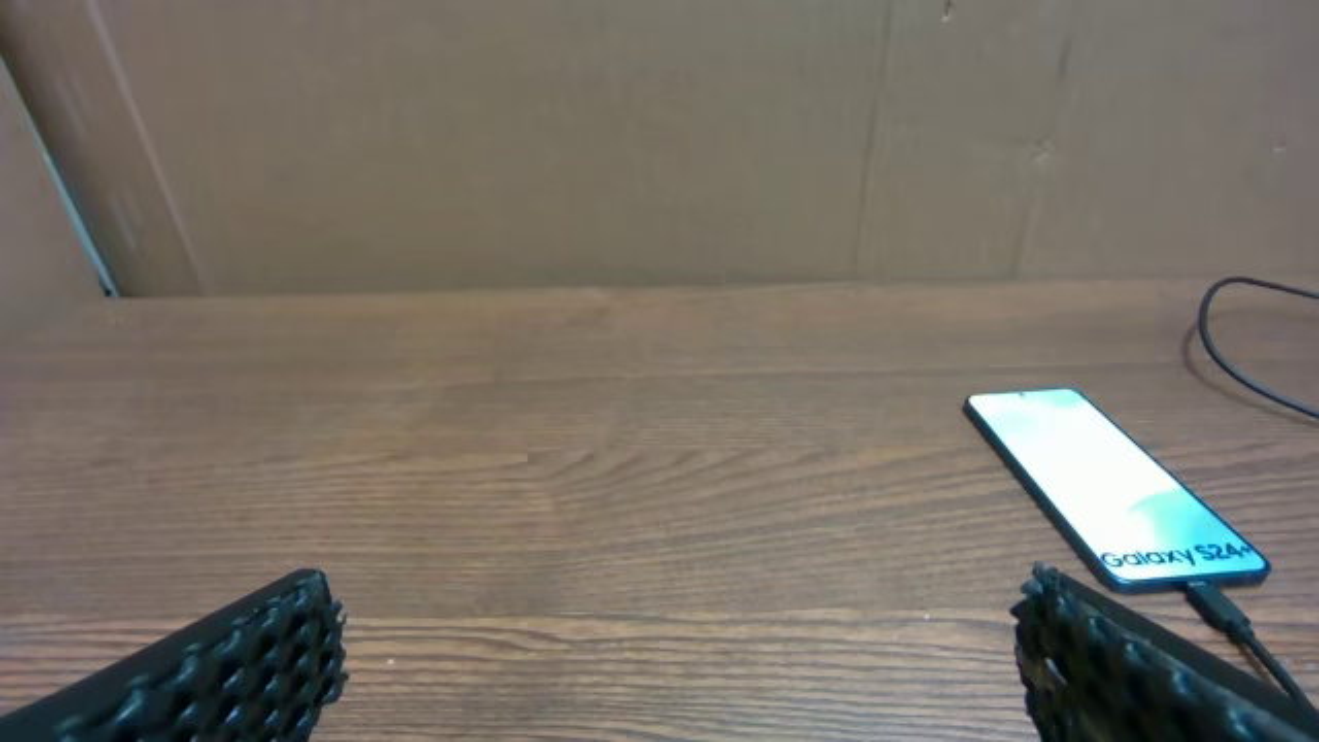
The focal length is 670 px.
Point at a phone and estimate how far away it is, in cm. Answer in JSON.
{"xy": [1146, 534], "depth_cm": 32.0}
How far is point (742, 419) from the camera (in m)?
0.43
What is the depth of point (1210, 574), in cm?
30.1
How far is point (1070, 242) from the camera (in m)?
0.59
